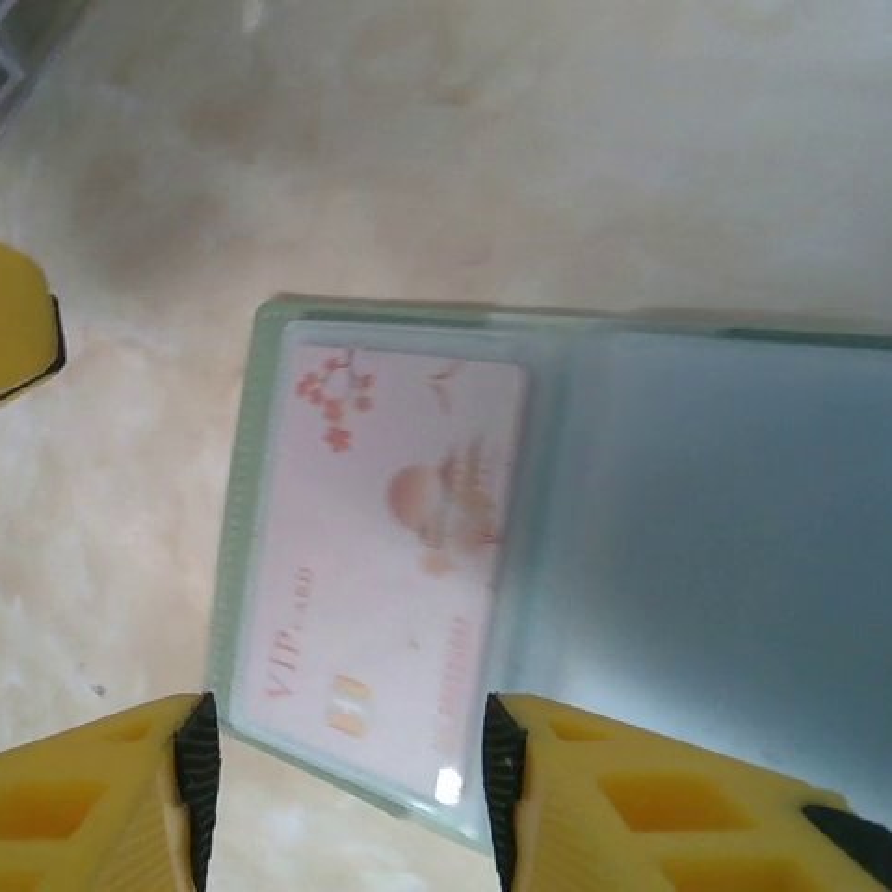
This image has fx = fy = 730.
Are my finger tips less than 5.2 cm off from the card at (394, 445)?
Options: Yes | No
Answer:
No
